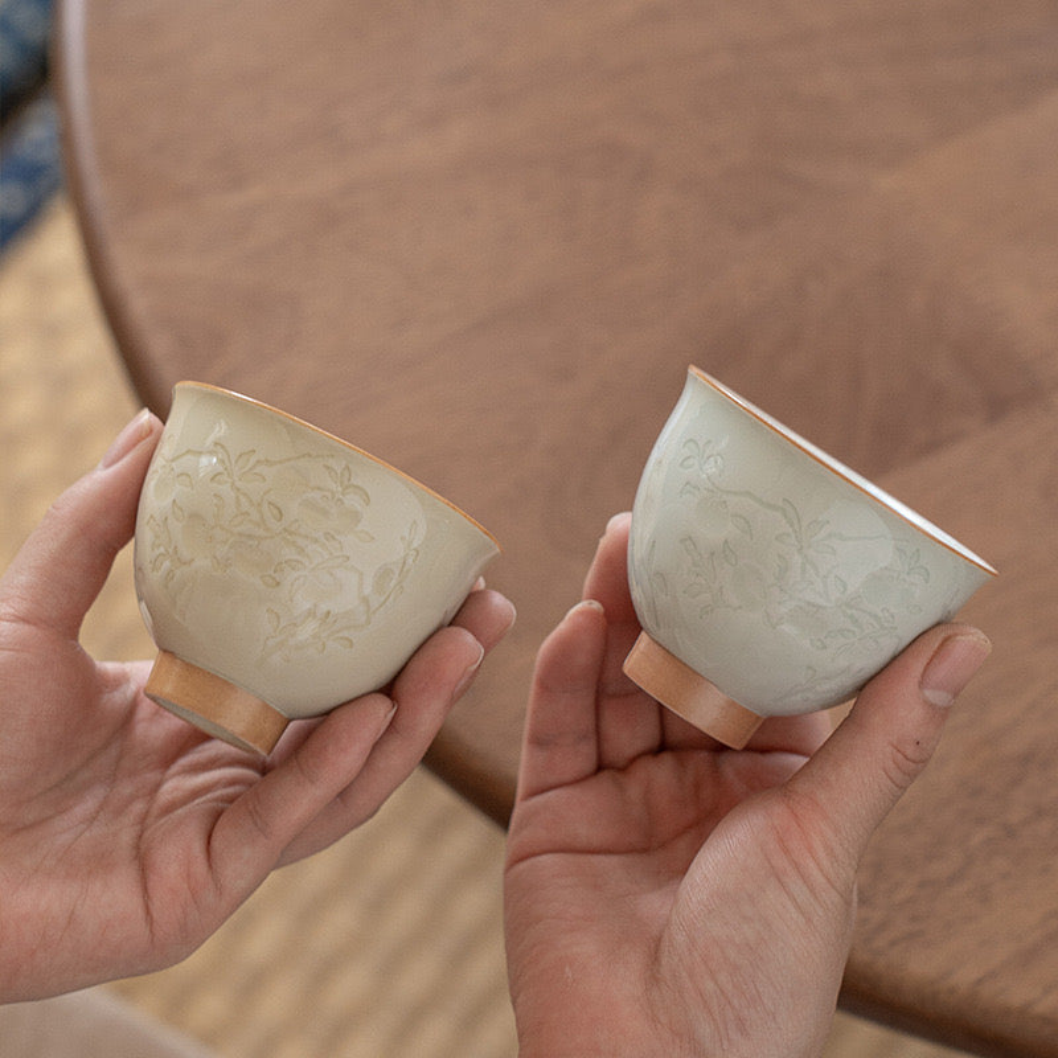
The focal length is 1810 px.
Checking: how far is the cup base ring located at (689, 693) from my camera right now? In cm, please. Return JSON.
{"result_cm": 39.3}
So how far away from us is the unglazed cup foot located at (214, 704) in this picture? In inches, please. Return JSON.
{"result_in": 15.2}
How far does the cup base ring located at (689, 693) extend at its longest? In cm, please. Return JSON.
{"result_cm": 3.2}
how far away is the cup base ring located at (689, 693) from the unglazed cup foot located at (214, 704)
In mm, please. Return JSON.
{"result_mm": 102}
